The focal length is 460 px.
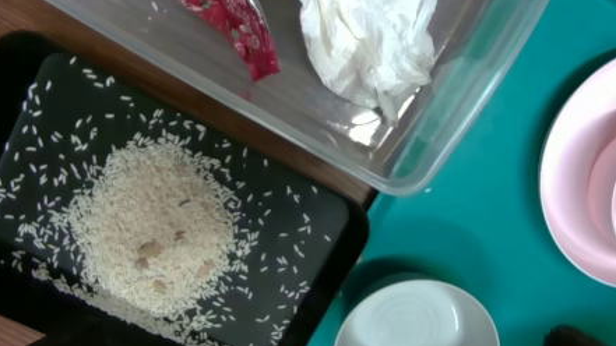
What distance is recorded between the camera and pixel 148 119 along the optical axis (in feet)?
1.104

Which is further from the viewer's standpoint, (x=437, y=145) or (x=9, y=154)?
(x=9, y=154)

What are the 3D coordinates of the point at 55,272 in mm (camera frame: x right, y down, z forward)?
(-196, 78, 357)

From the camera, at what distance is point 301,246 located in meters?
0.354

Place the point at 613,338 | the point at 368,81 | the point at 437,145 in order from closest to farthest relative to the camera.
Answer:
the point at 437,145, the point at 368,81, the point at 613,338

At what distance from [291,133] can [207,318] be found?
16.6 centimetres

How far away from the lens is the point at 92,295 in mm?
359

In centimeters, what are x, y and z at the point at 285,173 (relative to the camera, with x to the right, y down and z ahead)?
(-1.7, 0.1, 34.4)

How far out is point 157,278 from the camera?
14.01 inches

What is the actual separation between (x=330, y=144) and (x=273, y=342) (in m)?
0.168

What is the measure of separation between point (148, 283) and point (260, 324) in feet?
0.306

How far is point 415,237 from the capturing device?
13.82 inches

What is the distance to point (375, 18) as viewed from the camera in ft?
0.955

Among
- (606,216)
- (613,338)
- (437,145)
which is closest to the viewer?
(437,145)

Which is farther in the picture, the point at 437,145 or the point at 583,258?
the point at 583,258

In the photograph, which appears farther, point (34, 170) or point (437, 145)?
point (34, 170)

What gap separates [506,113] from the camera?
336 mm

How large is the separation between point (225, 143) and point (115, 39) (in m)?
0.100

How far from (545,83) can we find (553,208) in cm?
9.6

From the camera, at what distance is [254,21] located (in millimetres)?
288

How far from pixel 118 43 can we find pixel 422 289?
293 millimetres

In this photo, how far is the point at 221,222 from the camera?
349 millimetres

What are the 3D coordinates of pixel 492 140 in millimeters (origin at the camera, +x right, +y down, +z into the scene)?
(140, -25, 339)
